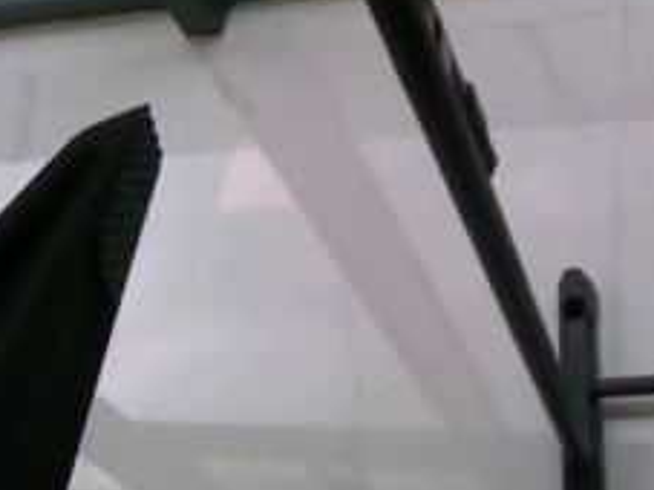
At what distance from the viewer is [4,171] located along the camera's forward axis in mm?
1462

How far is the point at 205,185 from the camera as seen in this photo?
53.33 inches

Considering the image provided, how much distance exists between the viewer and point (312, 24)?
4.826ft

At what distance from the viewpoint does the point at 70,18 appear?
1.68 meters

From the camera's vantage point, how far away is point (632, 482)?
0.95m

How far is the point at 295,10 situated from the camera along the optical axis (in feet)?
4.92

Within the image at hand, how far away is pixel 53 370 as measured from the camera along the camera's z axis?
0.670 ft

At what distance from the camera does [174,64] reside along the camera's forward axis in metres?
1.53

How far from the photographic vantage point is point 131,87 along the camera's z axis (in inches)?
60.13
